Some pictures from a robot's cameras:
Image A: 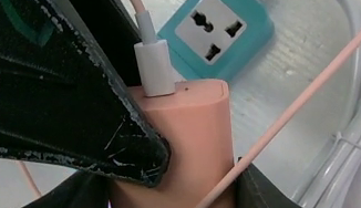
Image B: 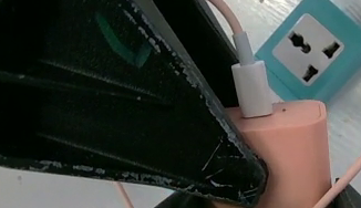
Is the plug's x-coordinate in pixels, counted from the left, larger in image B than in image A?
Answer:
yes
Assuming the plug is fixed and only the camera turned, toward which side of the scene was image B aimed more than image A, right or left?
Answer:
left
